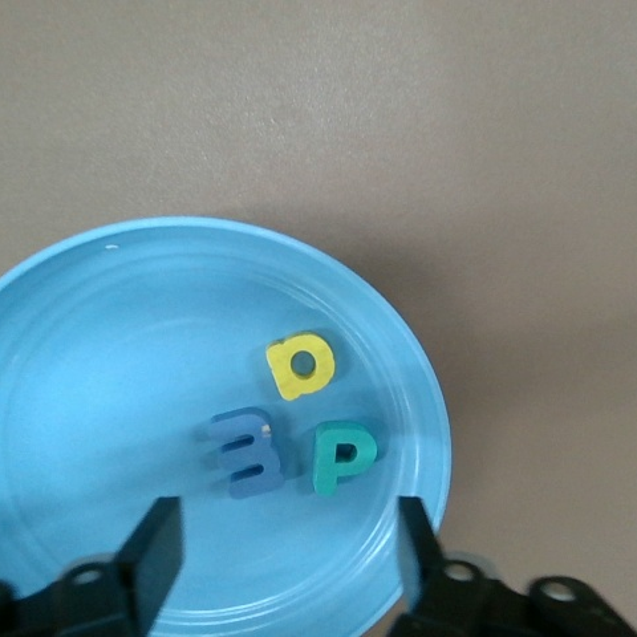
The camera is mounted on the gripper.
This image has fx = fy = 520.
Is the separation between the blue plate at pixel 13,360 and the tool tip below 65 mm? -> no
